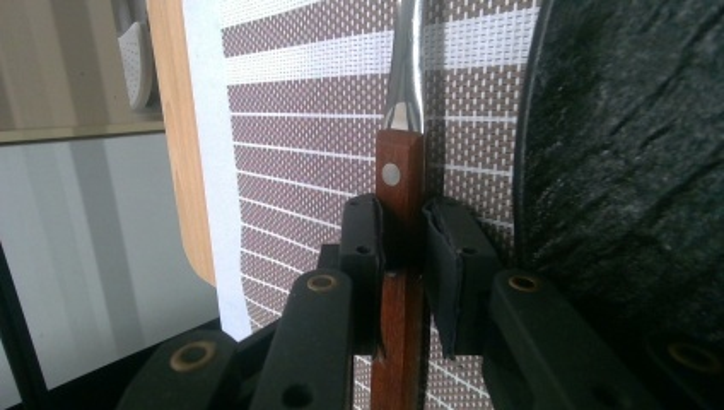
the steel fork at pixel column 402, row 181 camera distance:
0.086 meters
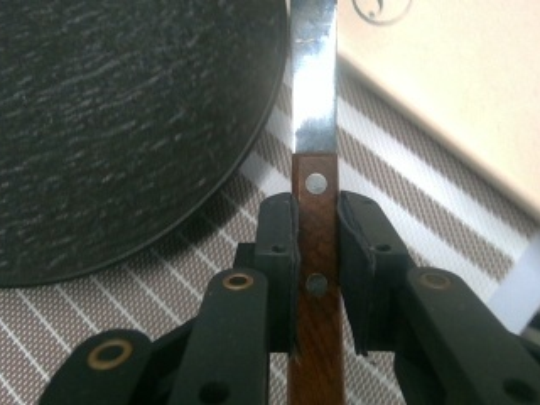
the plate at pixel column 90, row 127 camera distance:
0.163 meters
